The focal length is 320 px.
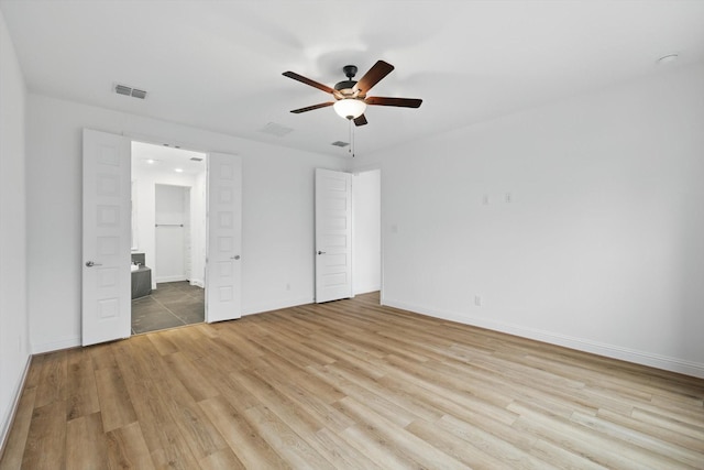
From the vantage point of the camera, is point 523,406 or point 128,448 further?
point 523,406

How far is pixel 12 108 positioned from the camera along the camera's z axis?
2.49 metres

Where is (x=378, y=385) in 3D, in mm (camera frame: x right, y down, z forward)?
(227, 1269, 2680)

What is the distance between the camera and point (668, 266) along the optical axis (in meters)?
2.94

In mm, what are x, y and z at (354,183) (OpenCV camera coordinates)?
(57, -1070, 6586)

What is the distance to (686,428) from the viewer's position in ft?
6.84

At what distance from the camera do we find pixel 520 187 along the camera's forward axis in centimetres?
392

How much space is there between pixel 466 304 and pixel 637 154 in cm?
251

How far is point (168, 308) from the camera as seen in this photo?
215 inches

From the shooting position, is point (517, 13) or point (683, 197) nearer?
point (517, 13)

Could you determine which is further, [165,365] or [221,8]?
[165,365]

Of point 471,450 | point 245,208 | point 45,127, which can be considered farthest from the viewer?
point 245,208

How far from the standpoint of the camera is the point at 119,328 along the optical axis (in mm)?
3777

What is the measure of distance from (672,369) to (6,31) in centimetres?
604

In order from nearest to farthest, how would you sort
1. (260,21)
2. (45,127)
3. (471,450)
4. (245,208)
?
(471,450) → (260,21) → (45,127) → (245,208)

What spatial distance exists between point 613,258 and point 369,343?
8.87 feet

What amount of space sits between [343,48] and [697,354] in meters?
4.03

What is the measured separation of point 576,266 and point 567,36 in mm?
2277

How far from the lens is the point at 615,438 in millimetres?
1993

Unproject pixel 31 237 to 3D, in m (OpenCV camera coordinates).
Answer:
(-3.38, 0.02, 3.36)

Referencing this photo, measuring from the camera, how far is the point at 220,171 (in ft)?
15.3

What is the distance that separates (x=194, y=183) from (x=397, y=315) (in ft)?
20.6

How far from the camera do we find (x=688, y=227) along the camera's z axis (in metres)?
2.85
